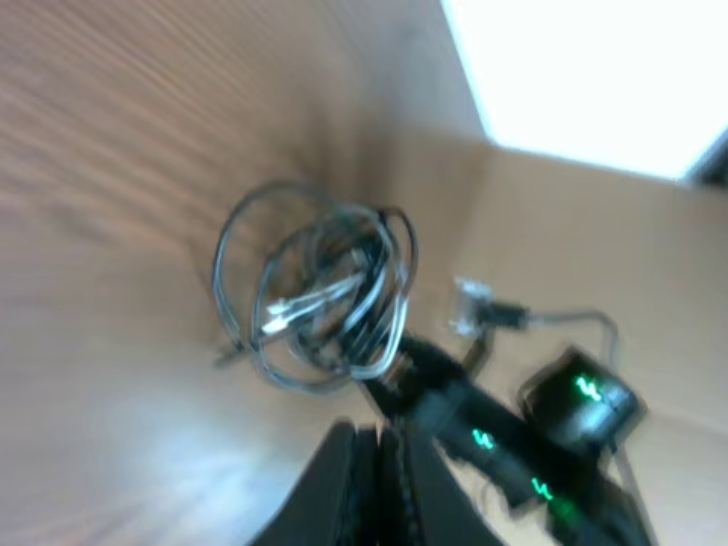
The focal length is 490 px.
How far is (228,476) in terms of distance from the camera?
456mm

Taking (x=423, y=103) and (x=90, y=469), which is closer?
(x=90, y=469)

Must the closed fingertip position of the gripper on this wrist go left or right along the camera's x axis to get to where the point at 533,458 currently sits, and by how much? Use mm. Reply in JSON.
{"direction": "right", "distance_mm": 124}

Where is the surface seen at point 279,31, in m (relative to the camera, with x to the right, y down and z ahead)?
(-0.057, -0.164, 0.334)

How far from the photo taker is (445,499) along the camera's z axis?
0.208 feet

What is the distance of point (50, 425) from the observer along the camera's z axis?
265mm

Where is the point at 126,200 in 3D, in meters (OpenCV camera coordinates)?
(-0.127, -0.039, 0.266)

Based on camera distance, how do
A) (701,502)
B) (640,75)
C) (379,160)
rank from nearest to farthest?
(379,160) → (640,75) → (701,502)

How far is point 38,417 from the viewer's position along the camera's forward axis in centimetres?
25.7

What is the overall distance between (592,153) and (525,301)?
0.973ft

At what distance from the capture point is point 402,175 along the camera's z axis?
24.53 inches

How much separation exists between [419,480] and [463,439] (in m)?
0.317

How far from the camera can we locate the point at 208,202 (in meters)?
0.323

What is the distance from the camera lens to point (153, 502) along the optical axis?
0.366 meters

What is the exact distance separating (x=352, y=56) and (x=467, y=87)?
0.389 m

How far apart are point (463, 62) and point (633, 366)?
60.0 centimetres

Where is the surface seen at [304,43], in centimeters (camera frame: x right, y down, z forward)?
(-4.4, -16.9, 36.2)

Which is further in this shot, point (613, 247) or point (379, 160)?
point (613, 247)

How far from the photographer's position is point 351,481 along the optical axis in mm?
75

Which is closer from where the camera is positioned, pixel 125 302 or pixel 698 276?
pixel 125 302

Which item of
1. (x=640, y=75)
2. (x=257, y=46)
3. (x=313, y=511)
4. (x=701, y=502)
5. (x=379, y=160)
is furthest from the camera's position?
(x=701, y=502)

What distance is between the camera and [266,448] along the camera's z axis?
510 mm

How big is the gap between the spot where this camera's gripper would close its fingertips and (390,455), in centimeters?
1.2

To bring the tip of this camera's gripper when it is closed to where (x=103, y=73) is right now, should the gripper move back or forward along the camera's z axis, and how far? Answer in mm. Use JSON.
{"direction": "forward", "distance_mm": 138}

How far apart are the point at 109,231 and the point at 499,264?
31.84 inches

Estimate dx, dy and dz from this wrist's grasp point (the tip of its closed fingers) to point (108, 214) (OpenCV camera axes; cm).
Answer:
(-13.4, -6.4, 16.3)

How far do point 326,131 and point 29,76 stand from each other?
0.251 metres
